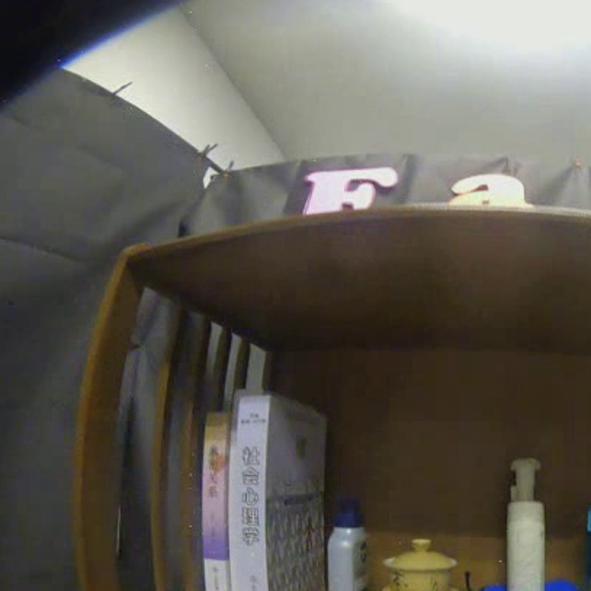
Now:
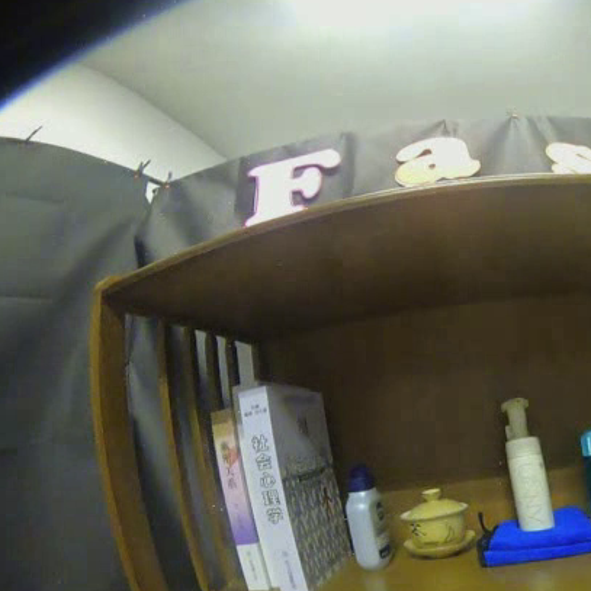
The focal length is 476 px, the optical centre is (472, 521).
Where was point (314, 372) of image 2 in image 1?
[324, 392]
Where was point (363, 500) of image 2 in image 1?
[348, 537]
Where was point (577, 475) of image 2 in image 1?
[577, 549]
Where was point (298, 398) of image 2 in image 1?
[301, 416]
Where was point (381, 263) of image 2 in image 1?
[423, 288]
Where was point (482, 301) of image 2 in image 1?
[514, 350]
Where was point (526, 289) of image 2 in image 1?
[562, 344]
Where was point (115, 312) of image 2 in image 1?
[135, 283]
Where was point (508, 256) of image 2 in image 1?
[555, 304]
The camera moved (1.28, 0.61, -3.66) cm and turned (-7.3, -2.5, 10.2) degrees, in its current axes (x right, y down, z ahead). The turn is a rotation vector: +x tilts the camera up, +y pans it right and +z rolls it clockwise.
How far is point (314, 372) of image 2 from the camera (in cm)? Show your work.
Match in image 1: (324, 392)
Lens distortion: too large to triangulate
Estimated depth ~ 62.8 cm
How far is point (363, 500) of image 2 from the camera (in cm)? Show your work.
Match in image 1: (348, 537)
Lens distortion: small
With the camera's turn undone = (348, 537) rotated by (7.3, 2.5, -10.2) degrees = (369, 496)
Parallax in x = 369 - 363 = 6 px, too small to triangulate
Estimated depth ~ 53.2 cm
